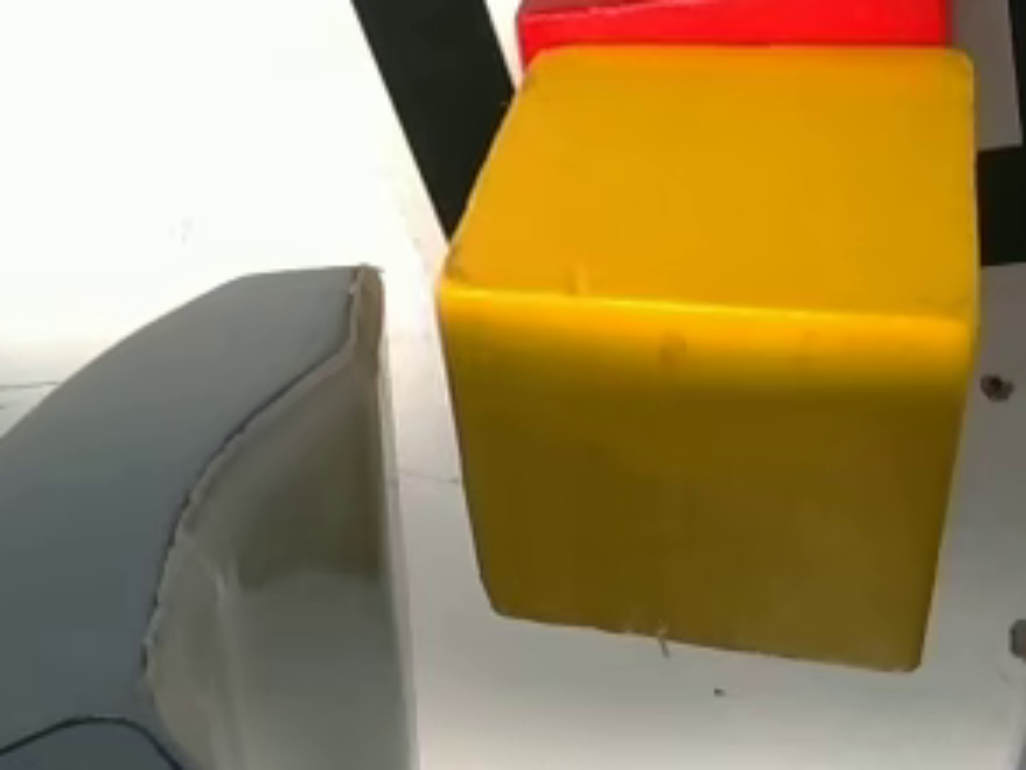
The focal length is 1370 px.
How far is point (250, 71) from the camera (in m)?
0.197
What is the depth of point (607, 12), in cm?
12.9
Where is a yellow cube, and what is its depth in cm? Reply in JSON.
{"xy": [709, 285], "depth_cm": 10.2}
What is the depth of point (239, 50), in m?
0.195
